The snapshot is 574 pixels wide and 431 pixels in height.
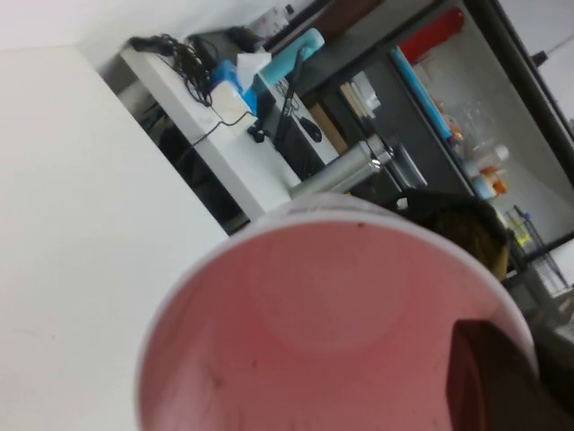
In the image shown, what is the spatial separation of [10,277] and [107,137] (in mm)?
298

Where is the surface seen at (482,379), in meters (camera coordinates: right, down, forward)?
(0.031, 0.026, 0.090)

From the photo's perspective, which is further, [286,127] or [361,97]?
[361,97]

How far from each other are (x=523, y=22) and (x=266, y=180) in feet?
6.663

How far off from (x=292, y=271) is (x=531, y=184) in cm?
287.8

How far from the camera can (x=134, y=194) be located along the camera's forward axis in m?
0.651

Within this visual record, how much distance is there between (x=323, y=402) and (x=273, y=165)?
3.727ft

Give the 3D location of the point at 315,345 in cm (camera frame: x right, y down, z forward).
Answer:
(0.8, 3.7, 16.1)

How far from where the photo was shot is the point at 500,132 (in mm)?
2710

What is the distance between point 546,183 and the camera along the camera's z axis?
2752 mm

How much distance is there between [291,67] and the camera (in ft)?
5.666

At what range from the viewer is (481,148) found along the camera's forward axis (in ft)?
8.920

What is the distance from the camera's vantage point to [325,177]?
1.211 metres

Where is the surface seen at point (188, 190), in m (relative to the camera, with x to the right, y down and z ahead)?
(-0.146, -0.043, 0.790)

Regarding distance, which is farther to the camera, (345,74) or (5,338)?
(345,74)

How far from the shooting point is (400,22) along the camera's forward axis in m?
2.594

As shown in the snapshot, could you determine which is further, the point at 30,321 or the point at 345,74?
the point at 345,74

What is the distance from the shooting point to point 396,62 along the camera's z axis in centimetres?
247.4

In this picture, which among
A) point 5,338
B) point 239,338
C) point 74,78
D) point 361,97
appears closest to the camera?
point 239,338

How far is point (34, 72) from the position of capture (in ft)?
2.054

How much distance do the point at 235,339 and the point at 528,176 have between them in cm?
288.4

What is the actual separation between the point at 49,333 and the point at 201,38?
101.0 cm

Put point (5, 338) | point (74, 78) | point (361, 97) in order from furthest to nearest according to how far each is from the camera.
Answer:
point (361, 97), point (74, 78), point (5, 338)
